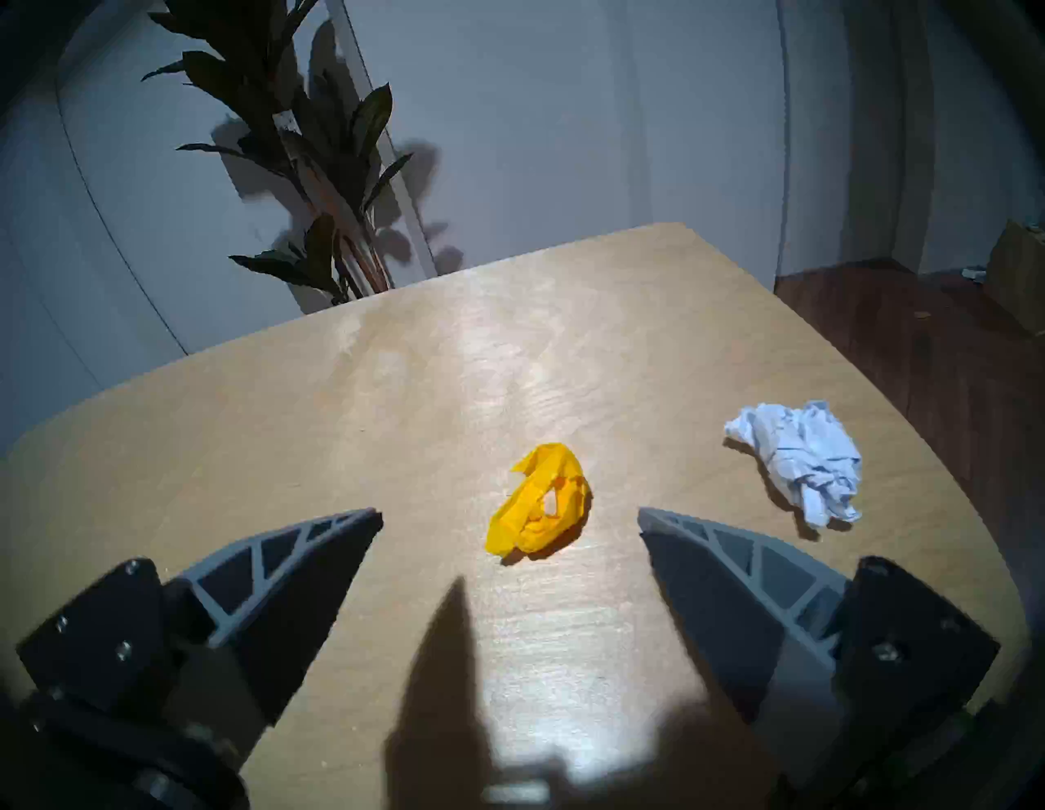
**To set a cup at the far left of the pair in the image, next to which object should it go, the white paper ball or the crumpled yellow wad? Answer in JSON.**
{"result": "the crumpled yellow wad"}

**If image x increased to the left instead, would the x of the crumpled yellow wad minus the x of the white paper ball be negative or positive? Answer in JSON.**
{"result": "positive"}

